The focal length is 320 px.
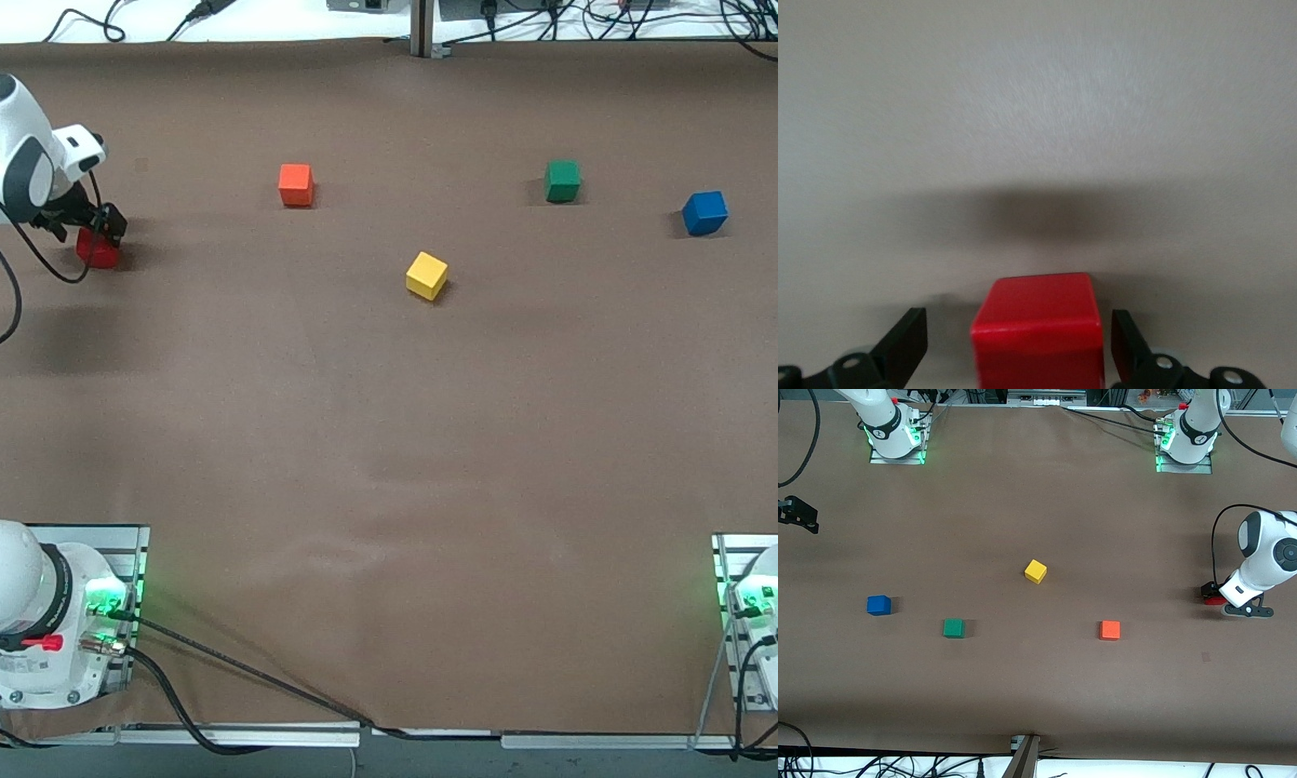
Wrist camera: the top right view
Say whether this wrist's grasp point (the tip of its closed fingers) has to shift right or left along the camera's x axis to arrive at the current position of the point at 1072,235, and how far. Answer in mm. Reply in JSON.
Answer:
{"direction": "right", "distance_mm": 26}

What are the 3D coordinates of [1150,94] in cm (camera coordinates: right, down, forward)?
(5.2, -4.8, 14.6)

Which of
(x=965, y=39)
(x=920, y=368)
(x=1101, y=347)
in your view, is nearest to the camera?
(x=1101, y=347)

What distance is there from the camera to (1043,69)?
0.480 feet

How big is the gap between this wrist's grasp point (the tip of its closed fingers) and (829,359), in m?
0.11

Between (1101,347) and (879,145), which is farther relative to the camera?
(879,145)

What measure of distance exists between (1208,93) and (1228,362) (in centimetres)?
13.6

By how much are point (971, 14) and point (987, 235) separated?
0.345ft

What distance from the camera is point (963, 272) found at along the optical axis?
0.528ft

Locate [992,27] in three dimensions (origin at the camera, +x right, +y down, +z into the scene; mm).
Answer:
(-22, -79, 145)

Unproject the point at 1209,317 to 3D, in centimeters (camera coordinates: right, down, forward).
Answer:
(8.6, 6.1, 15.8)

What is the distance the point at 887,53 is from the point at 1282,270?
21.9 cm

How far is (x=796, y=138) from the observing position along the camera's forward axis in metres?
0.16

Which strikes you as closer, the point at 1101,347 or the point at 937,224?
the point at 1101,347

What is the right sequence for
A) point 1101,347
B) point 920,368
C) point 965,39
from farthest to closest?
point 920,368
point 965,39
point 1101,347

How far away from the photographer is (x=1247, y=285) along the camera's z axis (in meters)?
0.15

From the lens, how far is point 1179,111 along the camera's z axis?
14.6cm

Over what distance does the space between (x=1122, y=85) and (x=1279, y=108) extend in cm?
7.3

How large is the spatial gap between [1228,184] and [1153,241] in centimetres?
4.4

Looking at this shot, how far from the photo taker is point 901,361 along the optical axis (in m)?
0.12

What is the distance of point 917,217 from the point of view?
0.16m

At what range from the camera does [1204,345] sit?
16.0cm

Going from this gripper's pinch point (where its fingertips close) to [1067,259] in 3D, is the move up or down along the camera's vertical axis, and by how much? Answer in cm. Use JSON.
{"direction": "up", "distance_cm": 3.2}

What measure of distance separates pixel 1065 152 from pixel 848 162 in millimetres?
108

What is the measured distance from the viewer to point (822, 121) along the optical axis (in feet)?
0.51

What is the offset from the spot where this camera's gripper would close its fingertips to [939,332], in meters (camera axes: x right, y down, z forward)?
(-0.043, 0.009, 0.001)
